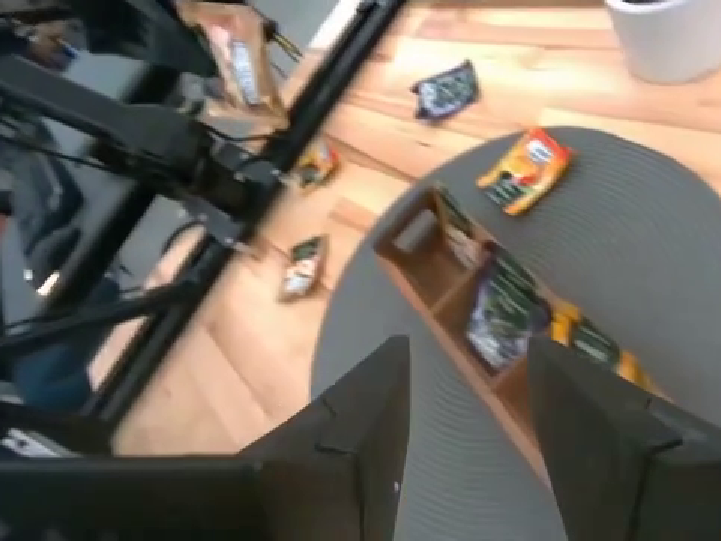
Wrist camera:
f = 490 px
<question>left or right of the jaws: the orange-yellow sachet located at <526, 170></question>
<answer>right</answer>
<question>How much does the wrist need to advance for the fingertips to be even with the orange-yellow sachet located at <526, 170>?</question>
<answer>About 32.8 cm along the axis.</answer>
